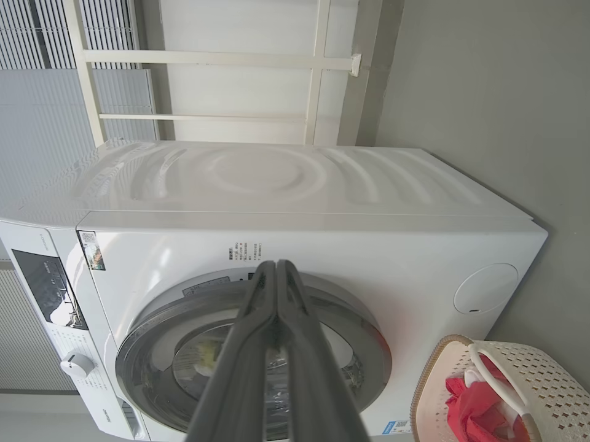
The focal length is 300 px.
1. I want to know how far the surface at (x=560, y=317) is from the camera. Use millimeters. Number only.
438
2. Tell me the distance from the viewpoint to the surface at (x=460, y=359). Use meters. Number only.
0.517
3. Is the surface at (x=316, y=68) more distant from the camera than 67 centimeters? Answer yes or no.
Yes
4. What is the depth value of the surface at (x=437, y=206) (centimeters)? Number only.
46.4
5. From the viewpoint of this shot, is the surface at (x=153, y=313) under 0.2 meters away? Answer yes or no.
No
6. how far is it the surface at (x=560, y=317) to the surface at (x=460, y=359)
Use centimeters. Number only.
15.7
